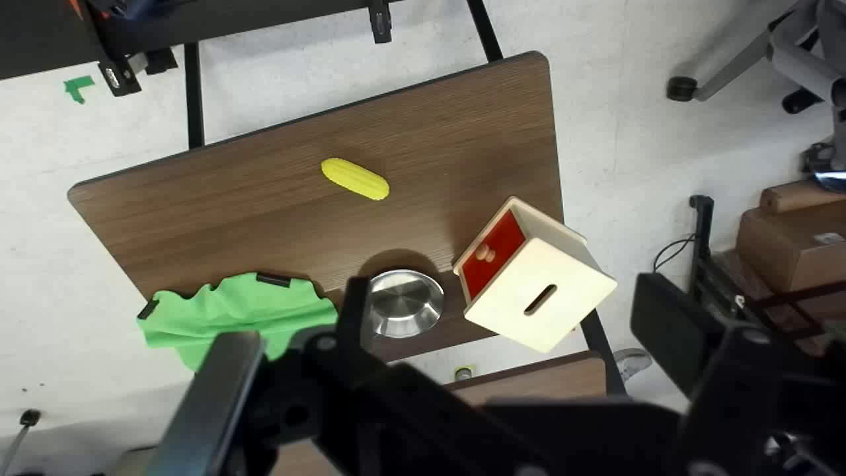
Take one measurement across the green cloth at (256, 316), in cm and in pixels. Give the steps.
Real size ≈ 30.1 cm
Endpoints: (145, 339), (331, 302)
Apparent size = √((331 − 145)² + (339 − 302)²) = 190 px
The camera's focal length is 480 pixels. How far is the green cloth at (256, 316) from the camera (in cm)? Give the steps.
Distance from the camera = focal length × real size / apparent size = 480 × 30.1 / 190 = 76.0 cm
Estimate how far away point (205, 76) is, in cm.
116.3
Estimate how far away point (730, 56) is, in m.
1.251
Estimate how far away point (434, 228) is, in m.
0.697
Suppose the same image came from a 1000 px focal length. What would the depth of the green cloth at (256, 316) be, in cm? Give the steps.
Distance from the camera = focal length × real size / apparent size = 1000 × 30.1 / 190 = 158.4 cm
